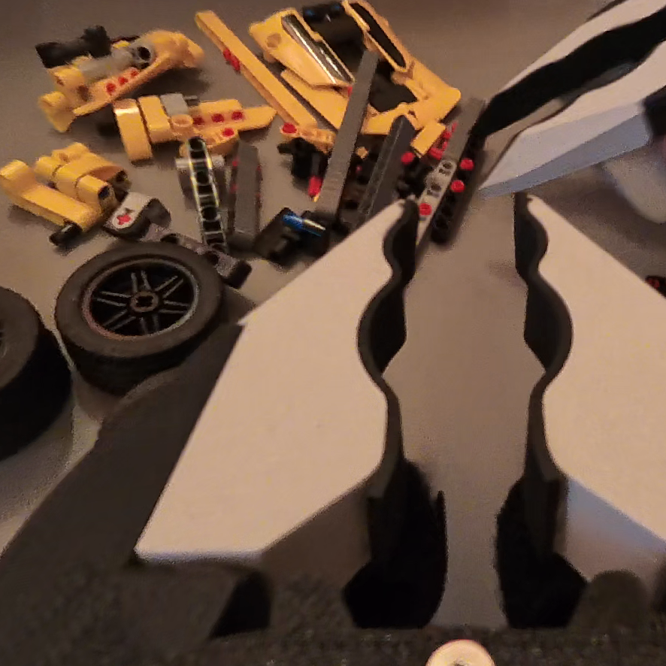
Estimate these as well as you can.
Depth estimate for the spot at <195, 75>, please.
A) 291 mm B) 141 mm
A
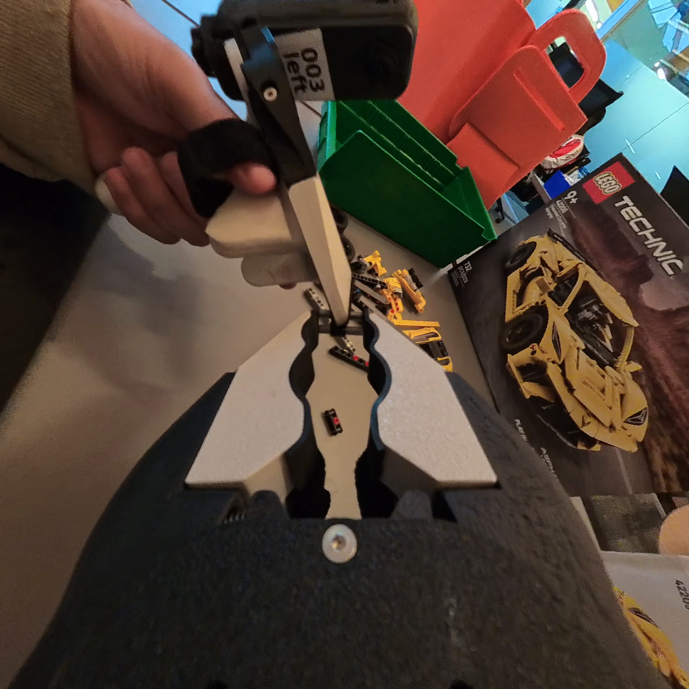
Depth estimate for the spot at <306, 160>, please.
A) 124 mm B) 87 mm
A
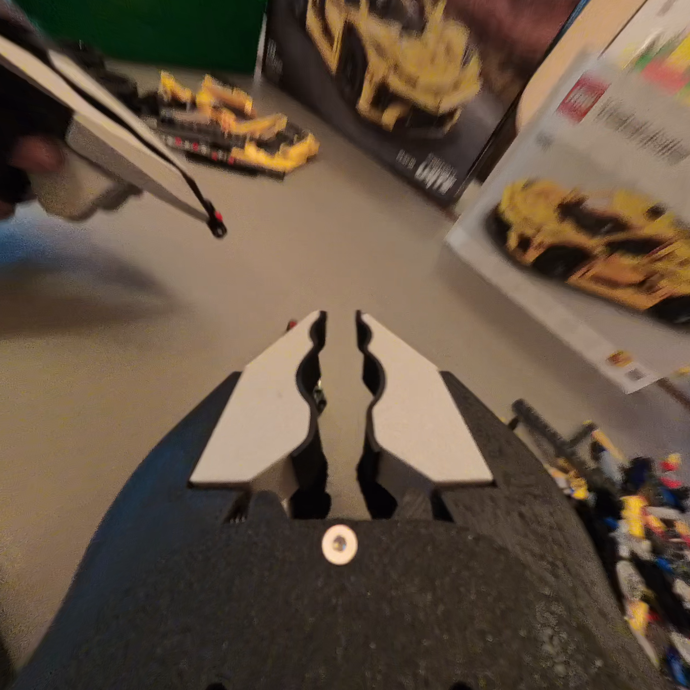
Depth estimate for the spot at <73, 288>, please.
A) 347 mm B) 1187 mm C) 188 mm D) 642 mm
C
